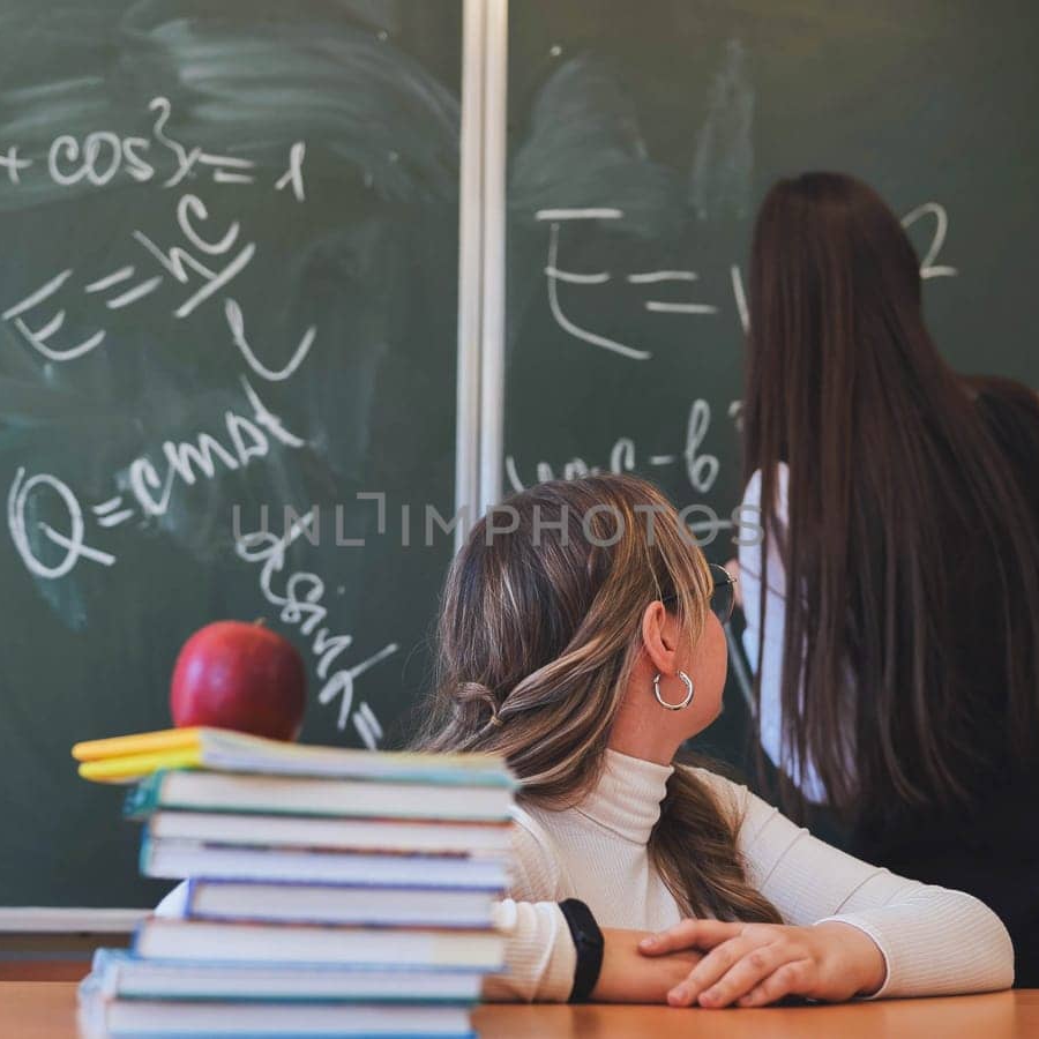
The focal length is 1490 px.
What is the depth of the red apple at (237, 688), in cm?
70.7
